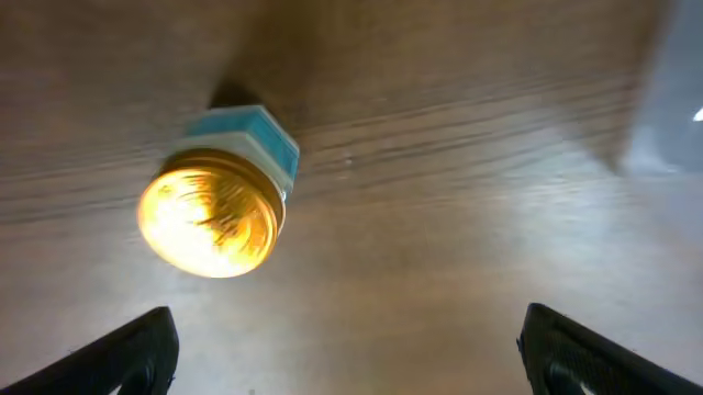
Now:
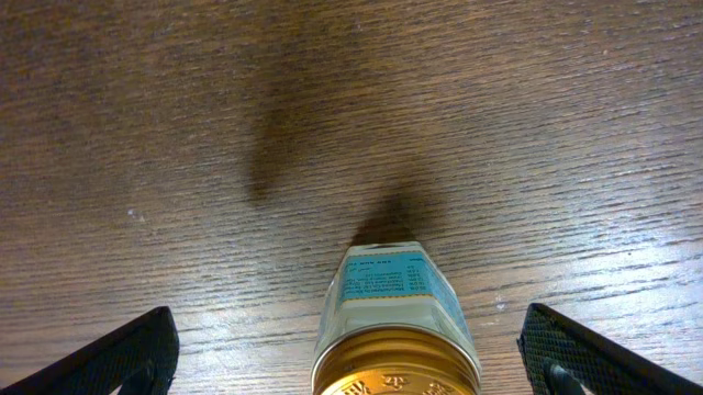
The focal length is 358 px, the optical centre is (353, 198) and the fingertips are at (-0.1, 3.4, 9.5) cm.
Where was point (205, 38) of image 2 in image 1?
out of view
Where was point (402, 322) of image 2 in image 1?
[219, 146]
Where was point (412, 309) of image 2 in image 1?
[230, 140]
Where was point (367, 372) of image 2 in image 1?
[181, 171]
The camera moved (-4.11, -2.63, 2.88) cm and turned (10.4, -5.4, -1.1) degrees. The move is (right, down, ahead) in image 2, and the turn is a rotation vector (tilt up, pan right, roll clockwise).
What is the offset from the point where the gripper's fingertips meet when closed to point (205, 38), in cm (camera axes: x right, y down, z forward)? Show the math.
Match in image 1: out of view, so can't triangulate
Depth ≈ 10.0 cm
Right of the camera = (x - centre x) × depth / focal length = (205 - 353) × 10.0 / 358 = -4.1 cm
Down from the camera = (y - centre y) × depth / focal length = (38 - 198) × 10.0 / 358 = -4.5 cm
Offset = (right, down, depth) - fingertips = (-4.1, -4.5, 10.0) - (-0.1, 3.4, 9.5) = (-4.0, -7.9, 0.5) cm
Would closing now pinch that exact spot? no
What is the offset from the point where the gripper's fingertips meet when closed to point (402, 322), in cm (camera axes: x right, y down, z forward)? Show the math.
Match in image 1: (219, 146)
Lens distortion: small
Without the rotation = (219, 146) rotated by (-10.4, 5.4, 1.1) degrees = (258, 210)
Disparity in x = 258 - 402 = -144 px
Pixels from centre = 258 - 353 = -95 px
Depth = (focal length × move right - pixels from centre × move ahead) / disparity = (358 × (-4.11) - (-95) × 2.88) / (-144) = (-1471.38 - (-273.6)) / (-144) = -1197.78 / (-144) = 8.3 cm
Right of the camera = (x - centre x) × depth / focal length = (402 - 353) × 8.3 / 358 = 1.1 cm
Down from the camera = (y - centre y) × depth / focal length = (322 - 198) × 8.3 / 358 = 2.9 cm
Offset = (right, down, depth) - fingertips = (1.1, 2.9, 8.3) - (-0.1, 3.4, 9.5) = (1.2, -0.5, -1.2) cm
Would closing now pinch that exact spot? yes
